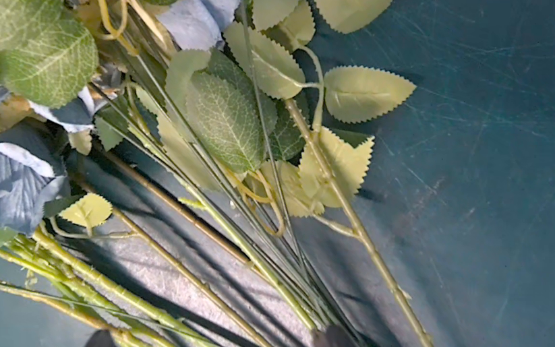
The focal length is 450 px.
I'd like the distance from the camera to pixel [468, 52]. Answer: 0.23 metres
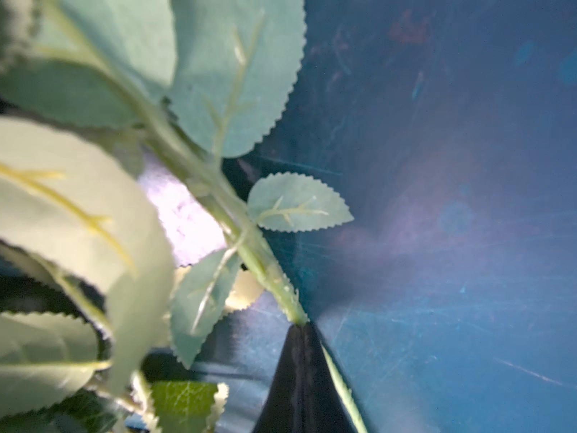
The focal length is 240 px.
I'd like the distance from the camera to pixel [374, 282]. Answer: 0.09 metres
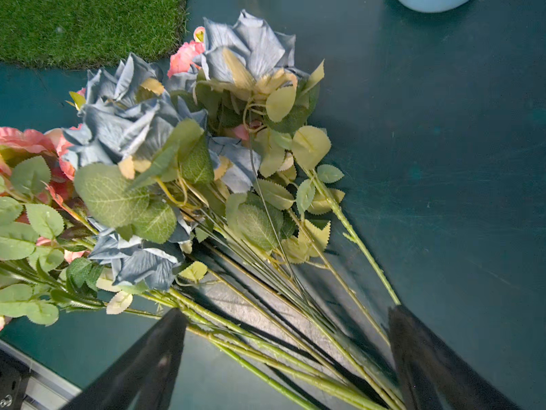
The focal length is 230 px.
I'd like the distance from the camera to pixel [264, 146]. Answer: 0.23 metres
